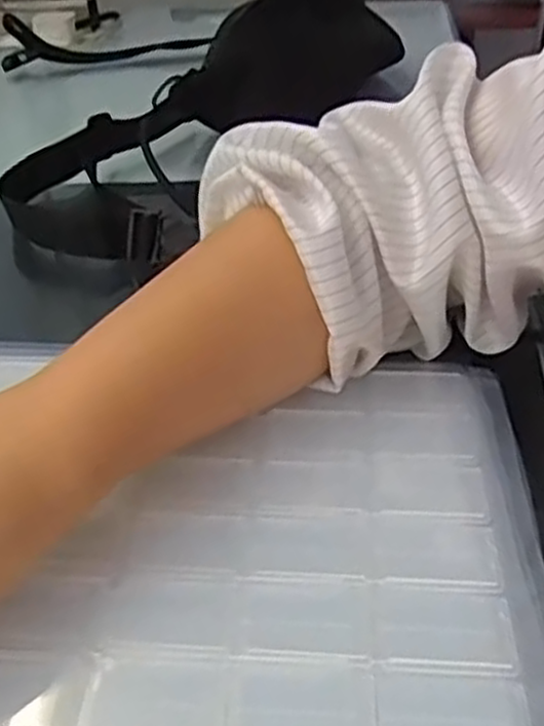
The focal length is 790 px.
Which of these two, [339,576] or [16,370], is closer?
[339,576]

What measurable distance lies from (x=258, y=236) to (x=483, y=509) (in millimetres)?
132

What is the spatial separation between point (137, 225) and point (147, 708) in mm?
299

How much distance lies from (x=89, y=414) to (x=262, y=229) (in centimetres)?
10.9

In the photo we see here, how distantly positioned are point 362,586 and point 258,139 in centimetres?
19.1

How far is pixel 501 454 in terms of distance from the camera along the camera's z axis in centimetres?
30.7

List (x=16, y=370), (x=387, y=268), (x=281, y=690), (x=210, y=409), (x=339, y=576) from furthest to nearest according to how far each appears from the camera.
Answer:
1. (x=16, y=370)
2. (x=387, y=268)
3. (x=210, y=409)
4. (x=339, y=576)
5. (x=281, y=690)

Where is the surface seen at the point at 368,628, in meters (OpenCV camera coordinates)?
(0.030, 0.082, 0.238)

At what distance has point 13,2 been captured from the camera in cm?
104.3

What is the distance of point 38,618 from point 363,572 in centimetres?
10.6

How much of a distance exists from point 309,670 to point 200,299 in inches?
5.31

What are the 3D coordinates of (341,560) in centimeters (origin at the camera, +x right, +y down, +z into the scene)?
(2.3, 6.6, 26.2)

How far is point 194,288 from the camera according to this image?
0.297 metres

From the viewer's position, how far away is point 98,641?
23.5 cm

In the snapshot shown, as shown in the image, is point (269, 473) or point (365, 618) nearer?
point (365, 618)

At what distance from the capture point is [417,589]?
251 mm

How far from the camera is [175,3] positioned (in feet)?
3.583

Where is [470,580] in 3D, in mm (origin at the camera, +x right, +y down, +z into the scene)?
(64, 71, 254)

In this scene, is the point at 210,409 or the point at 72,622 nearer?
the point at 72,622

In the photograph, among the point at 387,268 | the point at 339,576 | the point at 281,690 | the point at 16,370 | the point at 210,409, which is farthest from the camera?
the point at 16,370

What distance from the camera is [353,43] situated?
68.4cm

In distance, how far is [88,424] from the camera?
248mm

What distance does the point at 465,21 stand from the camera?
52.65 inches
